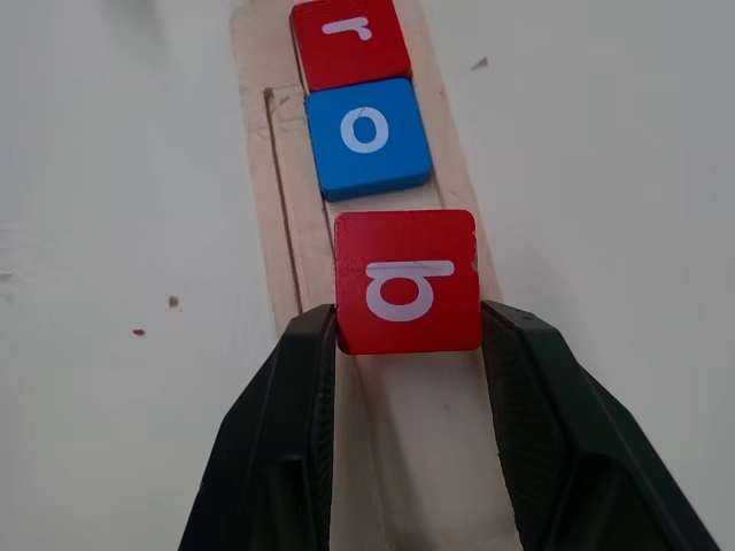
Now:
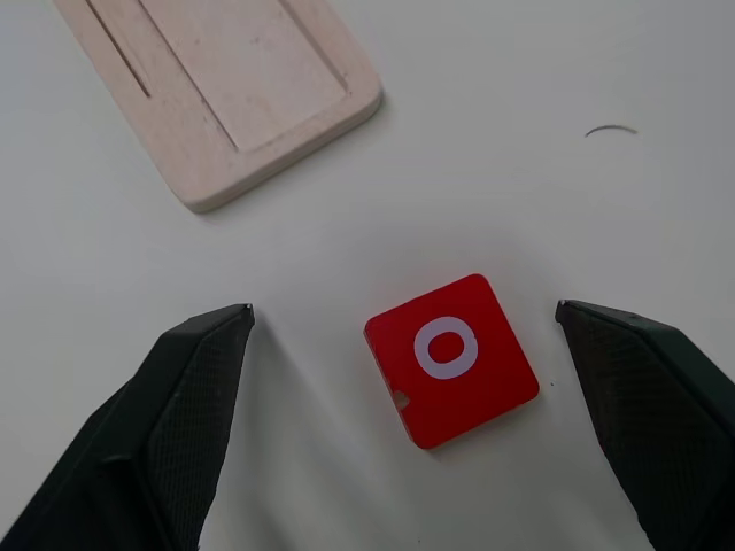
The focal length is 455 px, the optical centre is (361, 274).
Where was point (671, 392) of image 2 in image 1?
on the gripper
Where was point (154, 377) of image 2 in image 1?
on the gripper
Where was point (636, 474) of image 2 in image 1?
on the gripper
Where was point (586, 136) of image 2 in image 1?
out of view
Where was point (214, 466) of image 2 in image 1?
on the gripper
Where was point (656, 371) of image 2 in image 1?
on the gripper
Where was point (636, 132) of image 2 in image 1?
out of view
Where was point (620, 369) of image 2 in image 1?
on the gripper
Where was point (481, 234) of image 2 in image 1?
out of view
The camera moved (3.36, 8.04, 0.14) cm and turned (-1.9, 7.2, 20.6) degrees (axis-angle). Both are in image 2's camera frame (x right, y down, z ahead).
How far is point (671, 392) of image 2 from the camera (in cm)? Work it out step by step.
Match in image 1: it moves with the camera, so can't triangulate
Depth by eye ≈ 6.6 cm
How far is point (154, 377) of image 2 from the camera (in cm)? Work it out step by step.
Match in image 1: it moves with the camera, so can't triangulate
Depth by eye ≈ 6.6 cm
